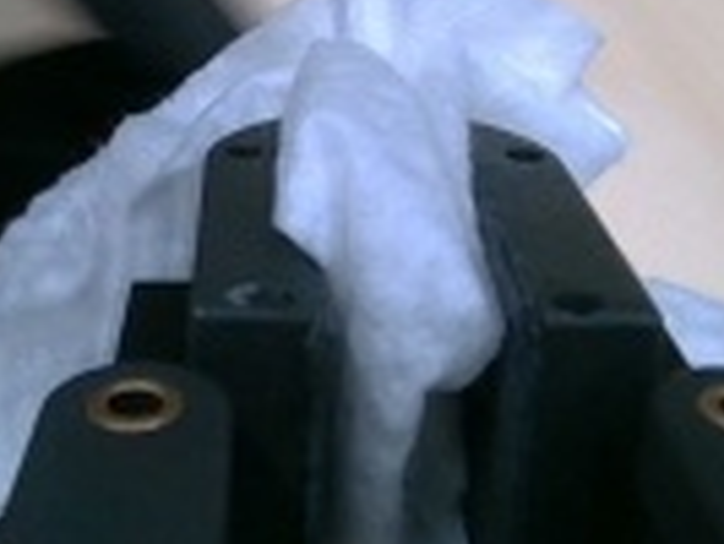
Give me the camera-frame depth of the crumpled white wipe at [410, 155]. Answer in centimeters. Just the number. 8.2
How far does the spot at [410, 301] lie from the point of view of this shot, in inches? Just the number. 3.0
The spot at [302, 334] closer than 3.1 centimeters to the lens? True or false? false
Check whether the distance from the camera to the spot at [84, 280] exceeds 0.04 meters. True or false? true
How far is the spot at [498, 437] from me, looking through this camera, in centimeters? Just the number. 7.8
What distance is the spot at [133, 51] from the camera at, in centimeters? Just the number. 12.8
